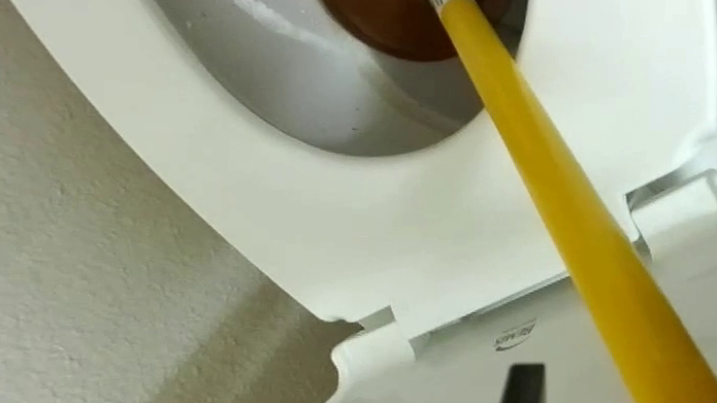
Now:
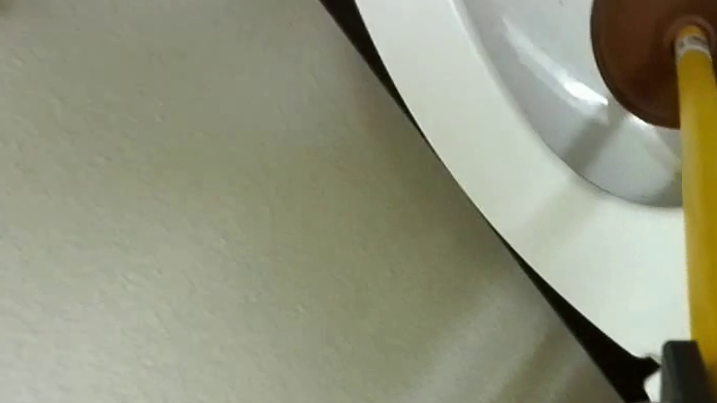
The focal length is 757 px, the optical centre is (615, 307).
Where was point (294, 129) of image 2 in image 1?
out of view
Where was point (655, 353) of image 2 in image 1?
[351, 314]
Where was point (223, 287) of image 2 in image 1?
out of view
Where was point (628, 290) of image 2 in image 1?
[311, 247]
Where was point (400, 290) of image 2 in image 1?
[77, 211]
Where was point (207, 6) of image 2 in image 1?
out of view
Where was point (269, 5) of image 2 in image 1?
out of view
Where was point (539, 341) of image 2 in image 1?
hidden
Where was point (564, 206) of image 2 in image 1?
[228, 145]
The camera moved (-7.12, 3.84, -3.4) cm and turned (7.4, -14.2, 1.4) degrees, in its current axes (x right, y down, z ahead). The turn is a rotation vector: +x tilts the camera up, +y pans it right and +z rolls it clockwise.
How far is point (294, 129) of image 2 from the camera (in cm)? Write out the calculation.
In image 1: out of view, so can't triangulate
Estimated depth ≈ 83.1 cm
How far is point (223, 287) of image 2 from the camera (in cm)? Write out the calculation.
In image 1: out of view, so can't triangulate
Estimated depth ≈ 69.6 cm
